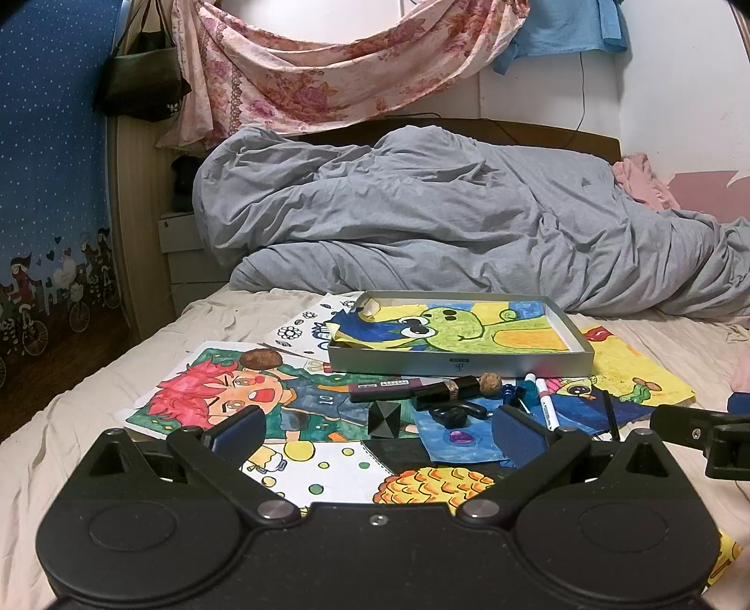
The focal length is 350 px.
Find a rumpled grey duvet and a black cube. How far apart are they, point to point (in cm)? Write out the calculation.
Rumpled grey duvet: pixel (445, 225), depth ~ 69.4 cm
Black cube: pixel (384, 419), depth ~ 33.6 cm
Gap in the image plane ~ 32.1 cm
Depth gap = 69.4 - 33.6 = 35.8 cm
Distance = sqrt(gap in the image plane**2 + depth gap**2) = sqrt(32.1**2 + 35.8**2) = 48.1 cm
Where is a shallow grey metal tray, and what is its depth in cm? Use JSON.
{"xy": [459, 364], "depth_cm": 42.2}
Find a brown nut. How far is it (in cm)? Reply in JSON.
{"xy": [491, 384], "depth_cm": 38.1}
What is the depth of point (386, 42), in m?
1.003
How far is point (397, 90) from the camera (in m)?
1.143
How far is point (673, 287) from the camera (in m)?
0.531
